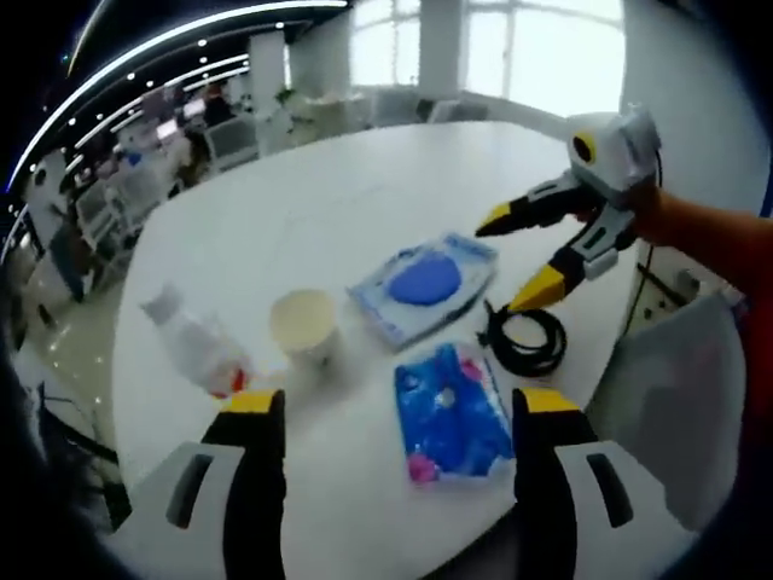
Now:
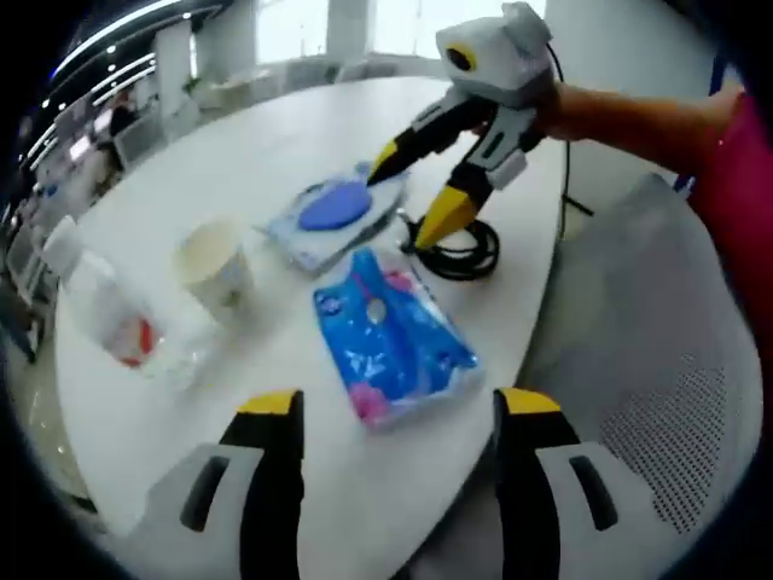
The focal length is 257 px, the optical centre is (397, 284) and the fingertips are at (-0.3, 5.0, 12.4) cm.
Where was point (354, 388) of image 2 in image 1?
[412, 456]
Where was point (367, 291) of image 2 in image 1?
[443, 380]
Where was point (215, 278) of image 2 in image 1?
[312, 349]
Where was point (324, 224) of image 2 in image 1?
[413, 298]
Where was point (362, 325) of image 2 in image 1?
[433, 406]
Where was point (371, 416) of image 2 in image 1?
[421, 480]
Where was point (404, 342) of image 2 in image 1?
[462, 427]
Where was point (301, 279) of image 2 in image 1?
[384, 350]
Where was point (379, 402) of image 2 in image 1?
[430, 471]
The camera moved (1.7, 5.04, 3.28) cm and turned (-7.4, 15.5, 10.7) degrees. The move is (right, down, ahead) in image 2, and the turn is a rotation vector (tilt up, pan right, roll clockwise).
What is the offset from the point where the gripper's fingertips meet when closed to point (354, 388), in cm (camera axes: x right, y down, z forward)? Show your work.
Same point in image 1: (412, 456)
Lens distortion: too large to triangulate
Estimated depth ≈ 17.2 cm
Right of the camera ≈ -3.1 cm
Down from the camera ≈ 7.5 cm
From the fingertips = (right, down, depth) − fingertips = (-3.1, 7.5, 17.2) − (-0.3, 5.0, 12.4) = (-2.8, 2.5, 4.8) cm
Between the fingers? no
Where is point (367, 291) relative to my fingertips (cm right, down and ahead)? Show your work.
Same point in image 1: (443, 380)
Lens distortion: too large to triangulate
Estimated depth ≈ 20.7 cm
Right of the camera = (x − centre x) × depth / focal length = (367 − 397) × 20.7 / 257 = -2.4 cm
Down from the camera = (y − centre y) × depth / focal length = (291 − 284) × 20.7 / 257 = 0.6 cm
From the fingertips = (right, down, depth) − fingertips = (-2.4, 0.6, 20.7) − (-0.3, 5.0, 12.4) = (-2.1, -4.4, 8.3) cm
Between the fingers? no
